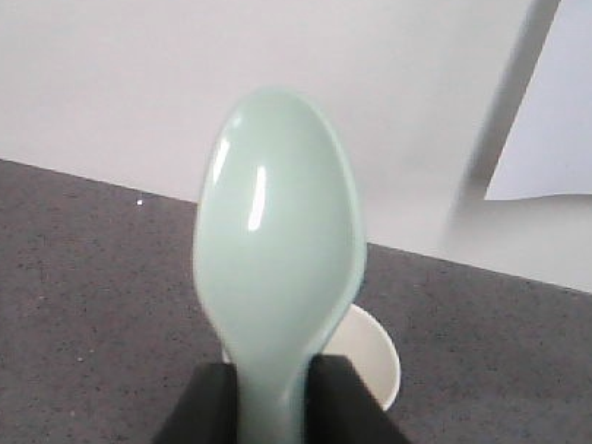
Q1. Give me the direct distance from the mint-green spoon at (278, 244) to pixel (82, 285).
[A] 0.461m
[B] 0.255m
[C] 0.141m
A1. A

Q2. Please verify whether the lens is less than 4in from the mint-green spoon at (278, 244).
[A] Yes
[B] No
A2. B

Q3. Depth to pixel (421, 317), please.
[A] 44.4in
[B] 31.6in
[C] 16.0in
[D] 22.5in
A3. D

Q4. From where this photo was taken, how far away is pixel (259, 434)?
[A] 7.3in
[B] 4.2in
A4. B

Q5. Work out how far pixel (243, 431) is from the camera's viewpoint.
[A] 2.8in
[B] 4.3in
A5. B

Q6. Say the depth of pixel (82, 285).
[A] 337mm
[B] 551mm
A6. B

